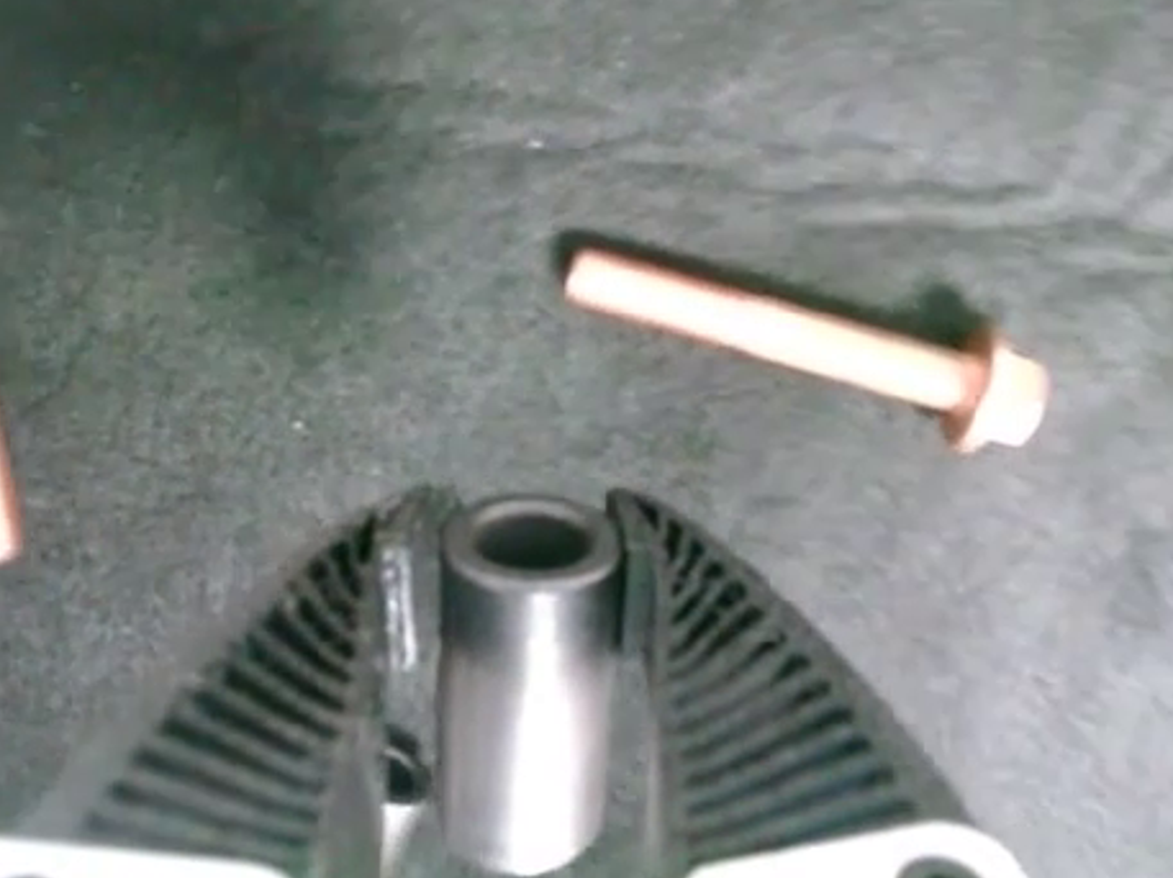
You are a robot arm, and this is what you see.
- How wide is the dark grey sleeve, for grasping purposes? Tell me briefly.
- I'd say 0.019 m.
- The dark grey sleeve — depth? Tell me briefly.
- 0.120 m, roughly.
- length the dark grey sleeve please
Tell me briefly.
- Maybe 0.042 m.
